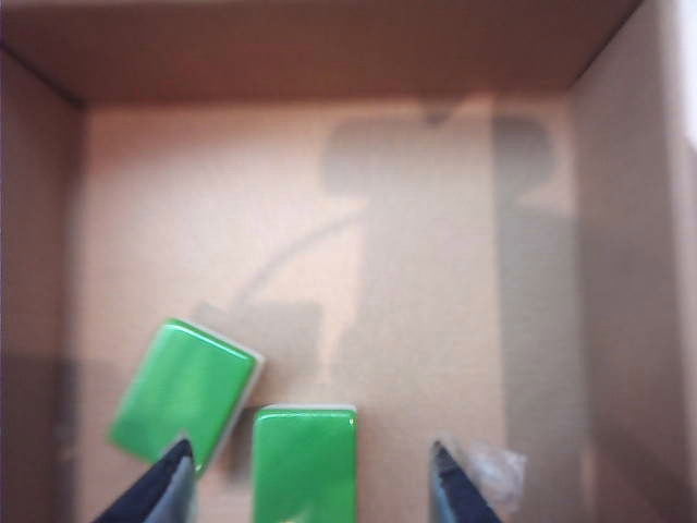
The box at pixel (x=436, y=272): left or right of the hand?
right
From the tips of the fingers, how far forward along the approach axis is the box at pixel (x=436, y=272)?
approximately 3.6 in
